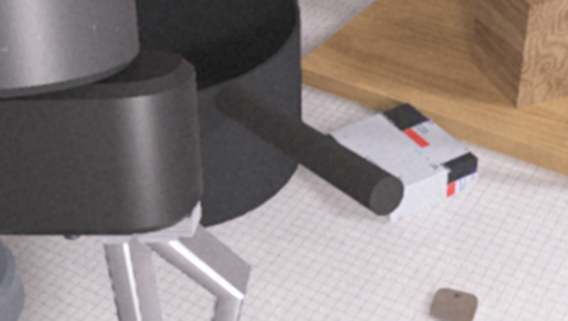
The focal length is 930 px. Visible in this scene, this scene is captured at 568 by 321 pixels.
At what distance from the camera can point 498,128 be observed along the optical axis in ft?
2.319

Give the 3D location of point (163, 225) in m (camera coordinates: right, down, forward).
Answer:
(-0.034, 0.018, 0.258)

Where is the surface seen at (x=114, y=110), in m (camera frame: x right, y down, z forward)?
(-0.044, -0.013, 0.243)

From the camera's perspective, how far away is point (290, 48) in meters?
0.633

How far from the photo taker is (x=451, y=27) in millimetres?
826

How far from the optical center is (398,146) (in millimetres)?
678

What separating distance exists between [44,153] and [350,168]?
25.1 cm

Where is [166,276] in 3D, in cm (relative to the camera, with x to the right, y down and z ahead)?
(-7.9, 7.8, 62.2)

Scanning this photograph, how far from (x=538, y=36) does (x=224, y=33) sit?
0.249 metres

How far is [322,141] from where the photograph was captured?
50.7 centimetres

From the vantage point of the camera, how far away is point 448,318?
0.576 meters

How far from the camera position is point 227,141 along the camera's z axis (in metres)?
0.620

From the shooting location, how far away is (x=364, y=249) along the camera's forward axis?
633 mm

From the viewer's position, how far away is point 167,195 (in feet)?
0.839

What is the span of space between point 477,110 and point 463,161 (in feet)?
0.263
